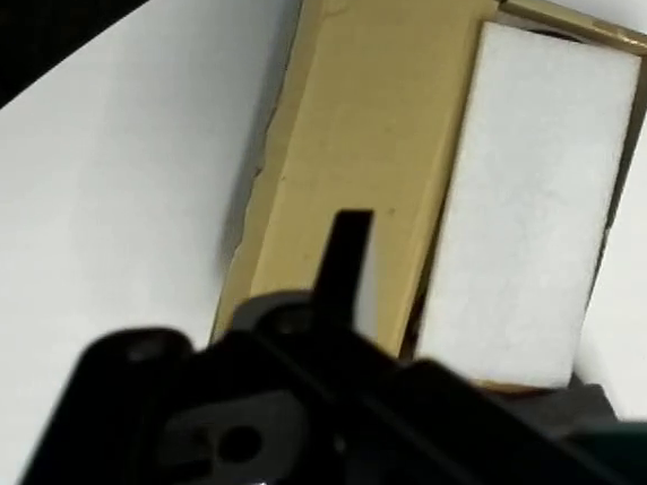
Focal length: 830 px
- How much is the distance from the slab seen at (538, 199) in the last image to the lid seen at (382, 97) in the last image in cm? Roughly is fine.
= 13
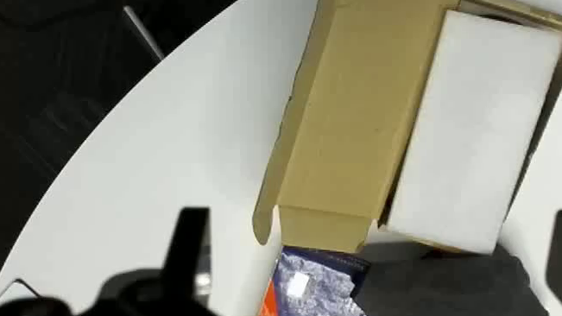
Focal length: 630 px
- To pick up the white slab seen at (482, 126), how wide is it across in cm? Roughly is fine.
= 11
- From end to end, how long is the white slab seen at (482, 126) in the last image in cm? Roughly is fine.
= 23
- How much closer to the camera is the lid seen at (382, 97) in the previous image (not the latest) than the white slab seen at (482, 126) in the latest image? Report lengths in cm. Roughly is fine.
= 13
